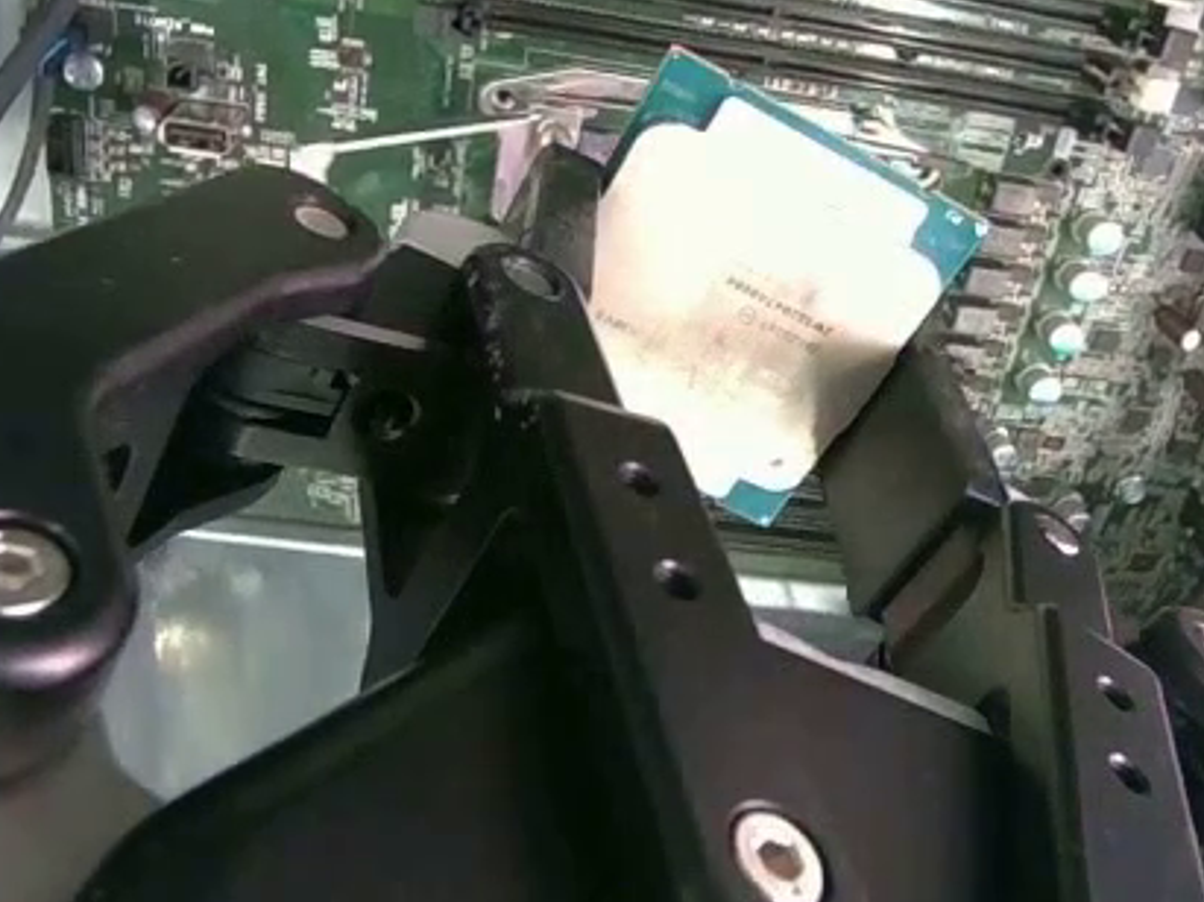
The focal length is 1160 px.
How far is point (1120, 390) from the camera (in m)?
0.295
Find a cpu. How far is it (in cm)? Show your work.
Position in the image: (760, 306)
Endpoints: (597, 215), (884, 380)
Size in pixels = √((884 - 597)² + (380 - 215)²) = 331 px
Actual size ≈ 4.1 cm
Depth = focal length × actual size / size in pixels = 1160 × 4.1 / 331 = 14.4 cm
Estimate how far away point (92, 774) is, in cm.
6.3
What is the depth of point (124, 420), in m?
0.081
